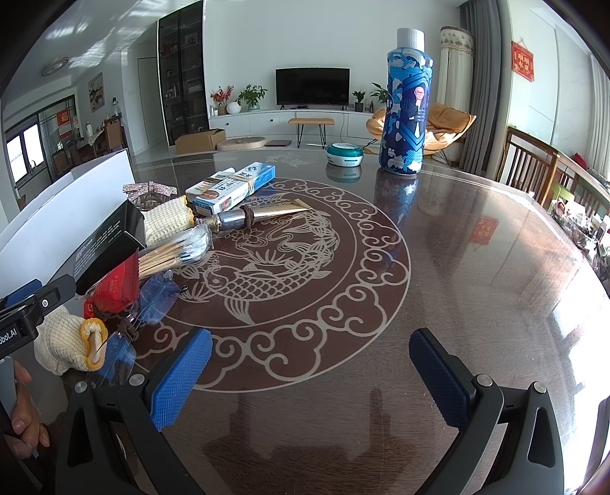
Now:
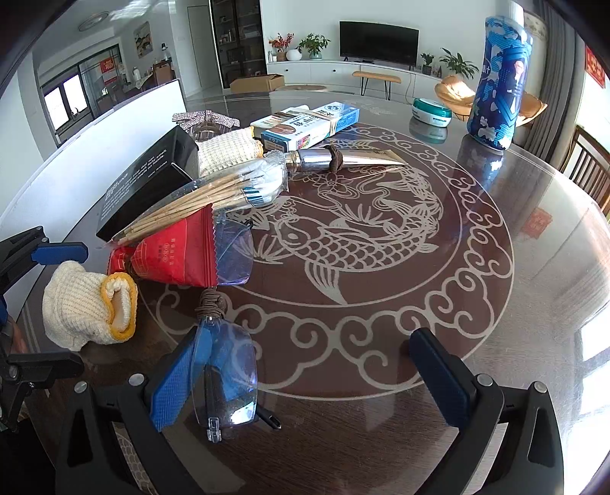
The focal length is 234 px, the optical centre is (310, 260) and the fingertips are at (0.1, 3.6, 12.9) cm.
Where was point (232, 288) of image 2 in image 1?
[175, 323]
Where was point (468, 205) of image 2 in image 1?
[366, 232]
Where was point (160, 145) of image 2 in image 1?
[115, 216]
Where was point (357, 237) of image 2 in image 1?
[263, 275]
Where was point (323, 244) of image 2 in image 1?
[237, 284]
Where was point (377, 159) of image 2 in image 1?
[284, 210]
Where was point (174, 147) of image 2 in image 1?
[126, 219]
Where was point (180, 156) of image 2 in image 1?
[130, 226]
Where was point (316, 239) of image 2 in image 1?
[233, 281]
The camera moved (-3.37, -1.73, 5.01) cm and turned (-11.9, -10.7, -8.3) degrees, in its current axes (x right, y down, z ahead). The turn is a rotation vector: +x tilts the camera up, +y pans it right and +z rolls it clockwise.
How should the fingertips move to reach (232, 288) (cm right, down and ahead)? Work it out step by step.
Same point in image 1: (175, 323)
Lens distortion: too large to triangulate
Estimated depth ≈ 13.7 cm
Right of the camera ≈ -4.8 cm
Down from the camera ≈ 1.8 cm
Offset = (right, down, depth) - fingertips = (-4.8, 1.8, 13.7) - (0.1, 3.6, 12.9) = (-4.9, -1.8, 0.8) cm
Would closing now pinch that exact spot? maybe
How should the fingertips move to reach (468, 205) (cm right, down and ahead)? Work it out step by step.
Same point in image 1: (366, 232)
Lens distortion: too large to triangulate
Estimated depth ≈ 18.0 cm
Right of the camera ≈ 15.0 cm
Down from the camera ≈ -5.2 cm
Offset = (right, down, depth) - fingertips = (15.0, -5.2, 18.0) - (0.1, 3.6, 12.9) = (14.9, -8.8, 5.1) cm
Would closing now pinch that exact spot? no
